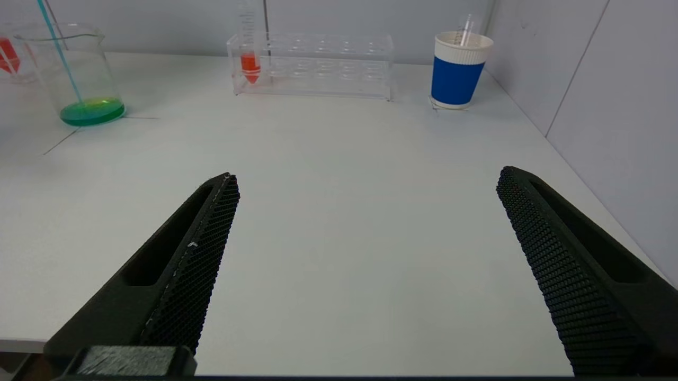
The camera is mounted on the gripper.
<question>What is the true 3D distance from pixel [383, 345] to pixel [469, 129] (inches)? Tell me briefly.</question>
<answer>The direct distance between pixel [383, 345] and pixel [469, 129] works out to 13.0 in.</answer>
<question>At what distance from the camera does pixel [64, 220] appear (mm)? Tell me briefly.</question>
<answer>Along the camera's viewing axis, pixel [64, 220] is 299 mm out.</answer>
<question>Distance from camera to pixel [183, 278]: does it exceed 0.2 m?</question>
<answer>No.</answer>
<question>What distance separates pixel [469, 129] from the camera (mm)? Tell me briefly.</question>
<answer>The range from the camera to pixel [469, 129] is 456 mm.</answer>
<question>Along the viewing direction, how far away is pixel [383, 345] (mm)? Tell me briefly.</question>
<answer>The camera is separated from pixel [383, 345] by 220 mm.</answer>
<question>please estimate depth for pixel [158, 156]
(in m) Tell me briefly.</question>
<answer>Along the camera's viewing axis, pixel [158, 156] is 0.382 m out.</answer>
